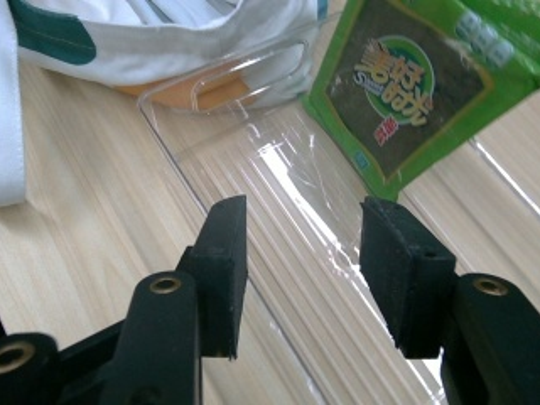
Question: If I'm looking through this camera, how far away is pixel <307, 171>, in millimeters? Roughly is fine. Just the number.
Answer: 278

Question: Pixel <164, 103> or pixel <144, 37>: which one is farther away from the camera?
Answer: pixel <164, 103>

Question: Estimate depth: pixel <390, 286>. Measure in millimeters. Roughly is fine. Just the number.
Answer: 83

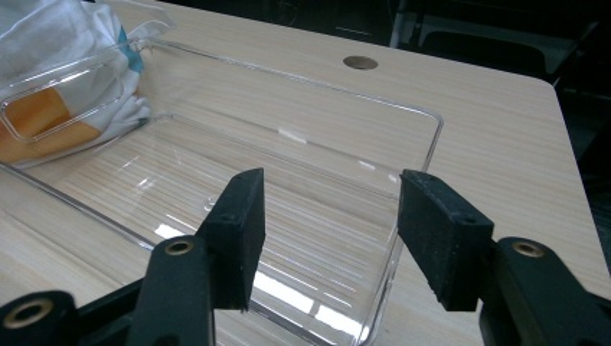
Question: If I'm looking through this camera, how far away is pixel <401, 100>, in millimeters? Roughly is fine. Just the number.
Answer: 366

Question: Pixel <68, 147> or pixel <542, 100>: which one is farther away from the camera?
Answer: pixel <542, 100>

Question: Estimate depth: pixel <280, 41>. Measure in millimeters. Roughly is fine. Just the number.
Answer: 493

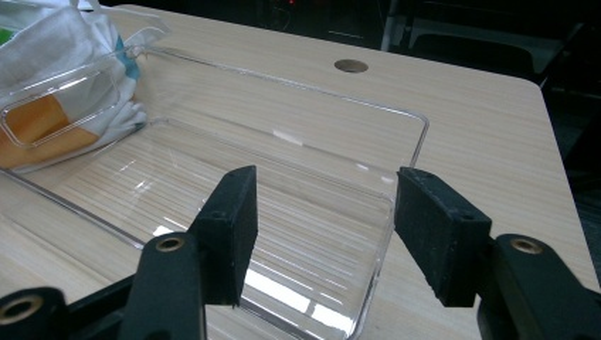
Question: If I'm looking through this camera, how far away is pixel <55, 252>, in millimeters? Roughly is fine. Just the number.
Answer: 201

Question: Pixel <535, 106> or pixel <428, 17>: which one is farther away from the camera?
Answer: pixel <428, 17>

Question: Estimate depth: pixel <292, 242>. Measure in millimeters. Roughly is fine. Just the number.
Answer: 213

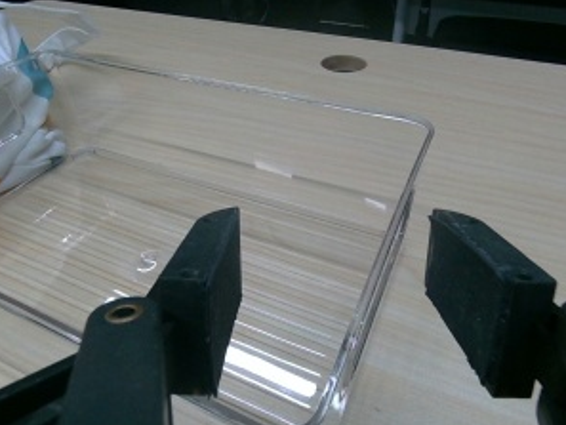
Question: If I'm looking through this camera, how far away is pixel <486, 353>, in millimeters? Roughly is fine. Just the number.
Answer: 73

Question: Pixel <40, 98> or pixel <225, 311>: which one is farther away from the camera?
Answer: pixel <40, 98>

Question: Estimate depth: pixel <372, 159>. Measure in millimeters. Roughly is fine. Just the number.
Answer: 307

